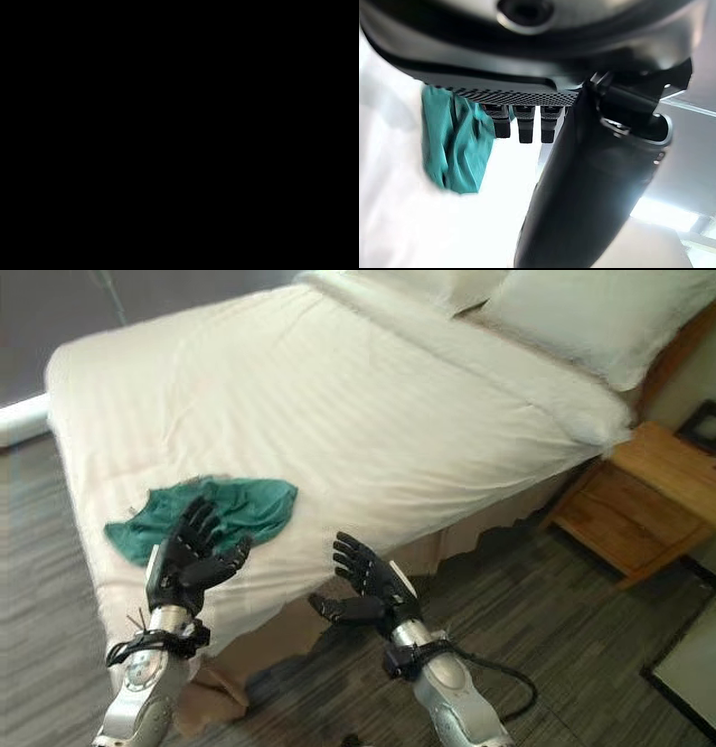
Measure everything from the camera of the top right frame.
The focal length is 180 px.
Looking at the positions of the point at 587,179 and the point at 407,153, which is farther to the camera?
the point at 407,153

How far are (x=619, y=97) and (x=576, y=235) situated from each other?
0.06 meters

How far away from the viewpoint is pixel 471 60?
0.198 feet

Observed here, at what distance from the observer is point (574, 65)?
61 millimetres

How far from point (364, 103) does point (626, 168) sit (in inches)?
11.52

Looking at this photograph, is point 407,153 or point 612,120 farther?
point 407,153

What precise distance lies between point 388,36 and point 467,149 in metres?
0.34

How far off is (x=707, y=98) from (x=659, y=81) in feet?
3.92

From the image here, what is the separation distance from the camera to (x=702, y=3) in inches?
1.74

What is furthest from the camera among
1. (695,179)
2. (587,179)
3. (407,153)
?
(695,179)

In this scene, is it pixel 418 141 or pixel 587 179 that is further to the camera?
pixel 418 141

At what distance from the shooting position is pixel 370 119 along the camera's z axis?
0.767 feet

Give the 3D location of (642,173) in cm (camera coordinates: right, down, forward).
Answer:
(3.7, 1.4, 6.3)

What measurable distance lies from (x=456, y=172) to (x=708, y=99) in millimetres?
1197

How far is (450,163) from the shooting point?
348 mm

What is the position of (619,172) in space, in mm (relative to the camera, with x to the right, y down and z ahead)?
(30, 14, 64)

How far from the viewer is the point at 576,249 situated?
0.255 ft

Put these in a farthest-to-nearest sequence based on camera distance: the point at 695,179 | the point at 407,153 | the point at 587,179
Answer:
the point at 695,179 → the point at 407,153 → the point at 587,179

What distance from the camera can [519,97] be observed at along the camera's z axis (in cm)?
8.7

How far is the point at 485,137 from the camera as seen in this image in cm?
41.7

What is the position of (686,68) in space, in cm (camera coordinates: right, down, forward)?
(5.1, -2.2, 6.1)

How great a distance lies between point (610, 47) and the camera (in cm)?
5.4

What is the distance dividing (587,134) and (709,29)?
113.7cm
